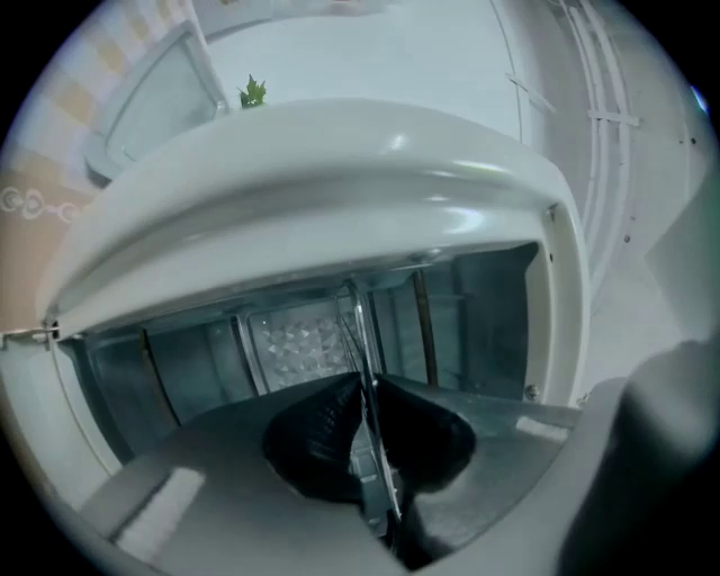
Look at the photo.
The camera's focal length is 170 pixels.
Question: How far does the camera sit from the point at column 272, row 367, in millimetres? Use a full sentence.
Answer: In this image, the depth of the point at column 272, row 367 is roughly 236 mm.

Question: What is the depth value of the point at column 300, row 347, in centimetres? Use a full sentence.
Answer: The point at column 300, row 347 appears at a camera distance of 25.3 cm.

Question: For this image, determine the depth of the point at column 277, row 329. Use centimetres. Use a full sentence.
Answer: Along the camera's viewing axis, the point at column 277, row 329 is 24.4 cm out.

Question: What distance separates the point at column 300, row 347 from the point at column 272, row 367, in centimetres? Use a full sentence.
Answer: From the point at column 300, row 347 to the point at column 272, row 367 it is 5.6 cm.

